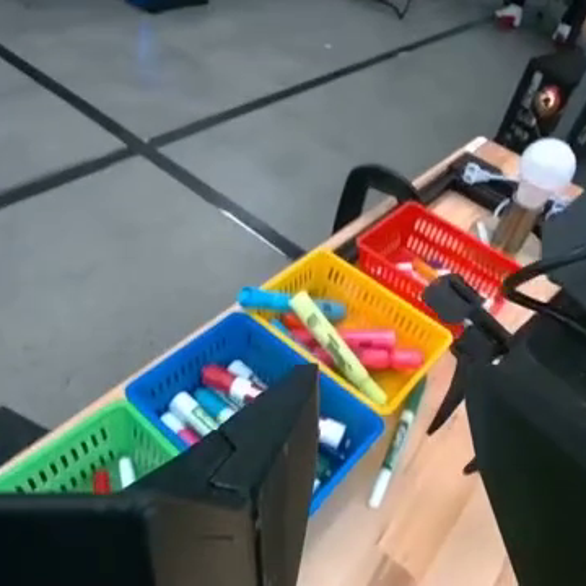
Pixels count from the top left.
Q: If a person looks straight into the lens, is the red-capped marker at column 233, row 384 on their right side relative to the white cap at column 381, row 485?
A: Yes.
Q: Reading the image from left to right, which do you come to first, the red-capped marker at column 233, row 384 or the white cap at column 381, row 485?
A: The red-capped marker.
